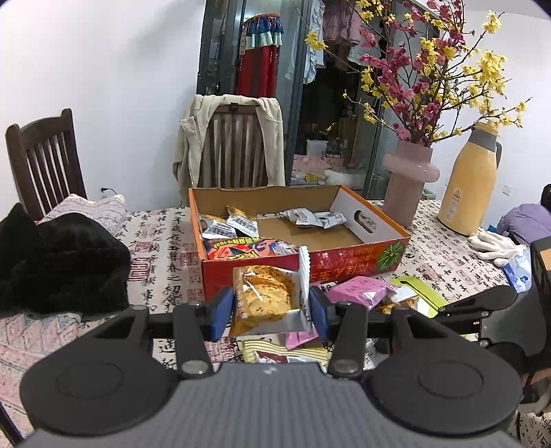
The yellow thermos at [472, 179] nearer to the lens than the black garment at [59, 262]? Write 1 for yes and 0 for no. 0
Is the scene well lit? Yes, the scene is bright and evenly lit.
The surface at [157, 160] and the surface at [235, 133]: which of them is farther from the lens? The surface at [157, 160].
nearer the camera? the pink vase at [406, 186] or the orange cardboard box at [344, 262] The orange cardboard box.
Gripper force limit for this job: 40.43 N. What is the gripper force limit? 40.43 N
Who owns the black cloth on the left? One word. Unknown
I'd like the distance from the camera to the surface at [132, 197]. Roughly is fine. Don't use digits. One hundred sixty centimetres.
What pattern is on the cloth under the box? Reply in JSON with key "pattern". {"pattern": "floral"}
